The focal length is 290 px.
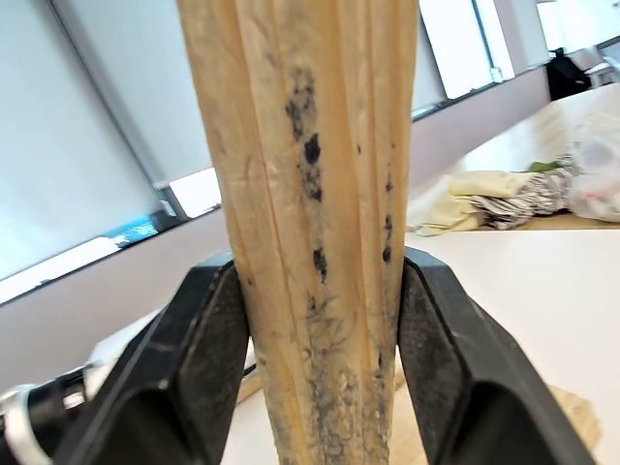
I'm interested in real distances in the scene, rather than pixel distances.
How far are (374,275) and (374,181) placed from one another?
22 mm

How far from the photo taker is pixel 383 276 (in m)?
0.070

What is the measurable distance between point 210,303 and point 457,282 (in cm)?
5.5

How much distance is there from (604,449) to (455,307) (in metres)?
0.206

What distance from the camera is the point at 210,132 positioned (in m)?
0.061

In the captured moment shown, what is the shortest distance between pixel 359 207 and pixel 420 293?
0.024m

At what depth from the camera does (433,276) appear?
6.8cm

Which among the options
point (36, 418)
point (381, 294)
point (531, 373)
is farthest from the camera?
point (36, 418)

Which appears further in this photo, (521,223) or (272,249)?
(521,223)

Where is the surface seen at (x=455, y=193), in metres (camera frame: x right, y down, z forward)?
(0.264, -0.093, 0.557)

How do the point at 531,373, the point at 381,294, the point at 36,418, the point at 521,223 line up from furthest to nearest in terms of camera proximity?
1. the point at 521,223
2. the point at 36,418
3. the point at 381,294
4. the point at 531,373

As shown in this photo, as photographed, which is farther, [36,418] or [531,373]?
[36,418]

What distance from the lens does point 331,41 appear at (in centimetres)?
5.5

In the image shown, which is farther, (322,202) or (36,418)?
(36,418)

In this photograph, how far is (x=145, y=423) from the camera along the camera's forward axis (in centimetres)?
5.1

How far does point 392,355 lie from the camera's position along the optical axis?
3.19 inches

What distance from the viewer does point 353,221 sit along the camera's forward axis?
0.213 ft

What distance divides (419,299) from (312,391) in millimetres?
39

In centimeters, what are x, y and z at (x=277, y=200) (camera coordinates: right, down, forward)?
(-0.8, -0.9, 6.3)

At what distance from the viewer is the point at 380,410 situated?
8.5cm

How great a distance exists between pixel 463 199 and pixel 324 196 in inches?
21.57

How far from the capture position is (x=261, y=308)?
2.90 inches

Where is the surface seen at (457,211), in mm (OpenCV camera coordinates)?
(257, -56, 534)
